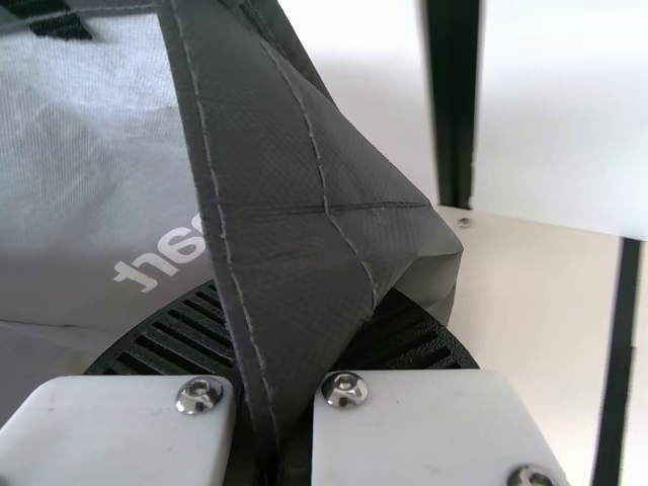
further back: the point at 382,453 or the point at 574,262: The point at 574,262.
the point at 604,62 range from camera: 26.7cm.
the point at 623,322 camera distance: 38.3cm.
